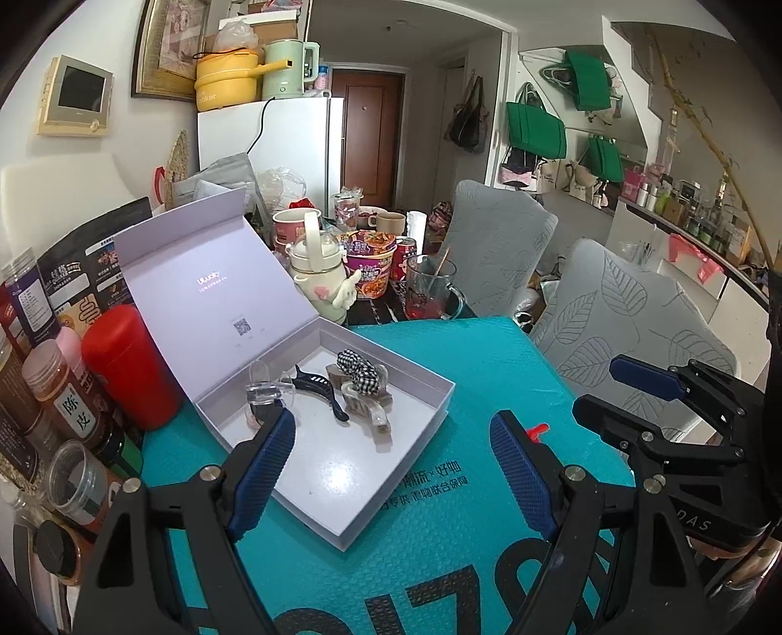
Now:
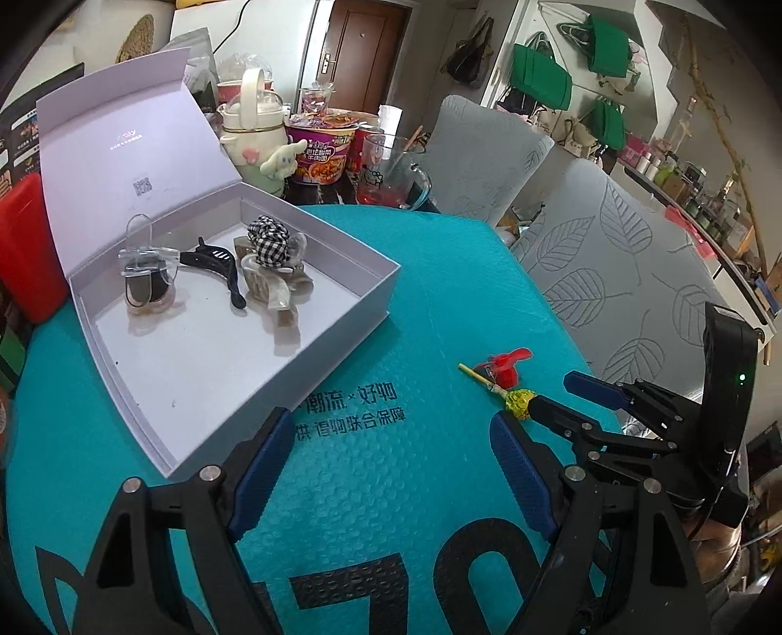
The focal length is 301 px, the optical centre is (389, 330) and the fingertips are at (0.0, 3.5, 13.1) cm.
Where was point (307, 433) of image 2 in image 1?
[407, 499]
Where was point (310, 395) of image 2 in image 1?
[405, 476]
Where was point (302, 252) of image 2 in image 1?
[385, 379]
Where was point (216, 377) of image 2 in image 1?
[338, 471]
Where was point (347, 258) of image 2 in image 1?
[417, 379]
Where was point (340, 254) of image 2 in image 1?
[411, 376]
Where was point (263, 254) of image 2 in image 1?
[364, 389]
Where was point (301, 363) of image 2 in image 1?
[404, 461]
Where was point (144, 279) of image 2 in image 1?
[269, 406]
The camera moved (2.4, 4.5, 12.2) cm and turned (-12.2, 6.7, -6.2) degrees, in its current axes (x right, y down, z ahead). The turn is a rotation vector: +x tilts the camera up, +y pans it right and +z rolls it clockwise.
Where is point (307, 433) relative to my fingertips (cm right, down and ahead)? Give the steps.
Match in image 1: (407, 499)
Lens distortion: too large to triangulate
Estimated depth ≈ 19.0 cm
Right of the camera ≈ -5.5 cm
Down from the camera ≈ 6.9 cm
From the fingertips = (right, down, depth) - fingertips = (-5.5, 6.9, 19.0) - (0.0, 3.5, 13.1) = (-5.5, 3.4, 5.9) cm
Between the fingers? no
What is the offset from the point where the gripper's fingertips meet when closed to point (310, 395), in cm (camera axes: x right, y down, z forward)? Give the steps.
Match in image 1: (405, 476)
Lens distortion: too large to triangulate
Estimated depth ≈ 20.8 cm
Right of the camera ≈ -5.7 cm
Down from the camera ≈ 4.7 cm
From the fingertips = (right, down, depth) - fingertips = (-5.7, 4.7, 20.8) - (0.0, 3.5, 13.1) = (-5.7, 1.2, 7.7) cm
Between the fingers? no
